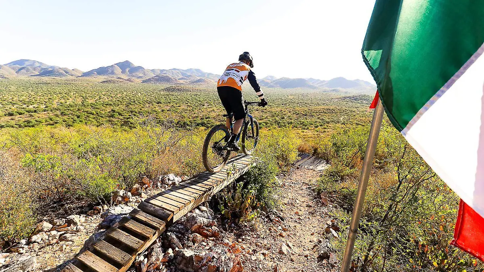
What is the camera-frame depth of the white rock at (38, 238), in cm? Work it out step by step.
Opposite edges: (29, 241), (47, 234)
Actual size across the view ≈ 32.9 cm
Size in the image = √((47 - 29)² + (241 - 234)²) = 19 px
Focal length ≈ 220 px
Distance from the camera = focal length · actual size / size in the image = 220 · 32.9 / 19 = 380.9 cm
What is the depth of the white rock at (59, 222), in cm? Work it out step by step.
Opposite edges: (52, 223), (65, 221)
Actual size across the view ≈ 25.3 cm
Size in the image = √((65 - 52)² + (223 - 221)²) = 13 px
Distance from the camera = focal length · actual size / size in the image = 220 · 25.3 / 13 = 428.2 cm
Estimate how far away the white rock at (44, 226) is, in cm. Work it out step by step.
Opposite edges: (35, 228), (52, 225)
Actual size across the view ≈ 32.8 cm
Size in the image = √((52 - 35)² + (228 - 225)²) = 17 px
Distance from the camera = focal length · actual size / size in the image = 220 · 32.8 / 17 = 424.5 cm
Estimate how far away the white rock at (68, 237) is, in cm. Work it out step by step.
Opposite edges: (60, 236), (76, 237)
Actual size across the view ≈ 29.7 cm
Size in the image = √((76 - 60)² + (237 - 236)²) = 16 px
Distance from the camera = focal length · actual size / size in the image = 220 · 29.7 / 16 = 408.4 cm
